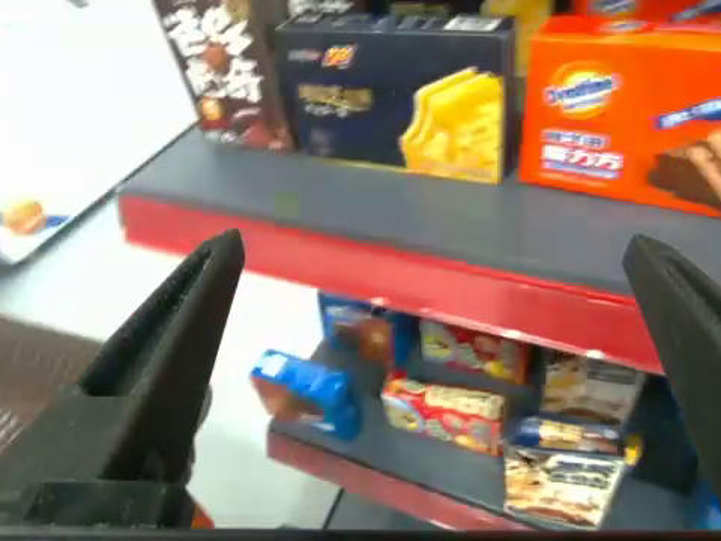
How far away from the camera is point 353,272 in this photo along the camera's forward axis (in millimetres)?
325

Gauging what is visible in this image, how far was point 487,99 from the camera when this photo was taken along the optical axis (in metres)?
0.293

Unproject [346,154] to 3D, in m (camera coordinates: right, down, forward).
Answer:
(-0.010, -0.087, 0.371)

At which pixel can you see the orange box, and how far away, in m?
(696, 113), 0.251 m

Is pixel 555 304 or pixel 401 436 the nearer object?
pixel 555 304

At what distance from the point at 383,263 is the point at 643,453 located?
0.477 meters

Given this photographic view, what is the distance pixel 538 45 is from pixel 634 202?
115 millimetres

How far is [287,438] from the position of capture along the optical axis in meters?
0.667

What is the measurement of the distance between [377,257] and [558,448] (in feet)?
0.971

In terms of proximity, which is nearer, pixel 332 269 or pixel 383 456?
pixel 332 269

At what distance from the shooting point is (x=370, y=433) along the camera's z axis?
2.141 feet

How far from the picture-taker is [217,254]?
4.53 inches

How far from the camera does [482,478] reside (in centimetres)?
58.3

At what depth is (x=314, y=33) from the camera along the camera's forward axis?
31.6cm

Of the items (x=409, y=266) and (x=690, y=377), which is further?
(x=409, y=266)

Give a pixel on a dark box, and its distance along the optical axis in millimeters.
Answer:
(395,90), 317 millimeters

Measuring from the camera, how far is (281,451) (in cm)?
69.5

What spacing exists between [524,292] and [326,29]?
20.4cm

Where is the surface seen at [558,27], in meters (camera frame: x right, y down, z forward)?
(0.112, -0.138, 0.272)
